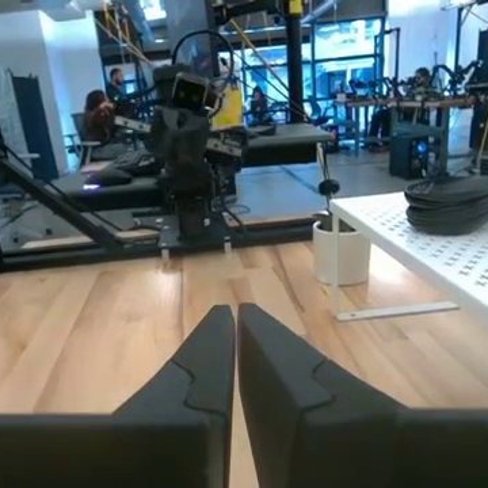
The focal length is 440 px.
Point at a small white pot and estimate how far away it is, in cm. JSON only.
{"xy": [353, 250], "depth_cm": 56.5}
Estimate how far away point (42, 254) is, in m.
0.80
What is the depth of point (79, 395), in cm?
41.6
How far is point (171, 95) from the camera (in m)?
0.63
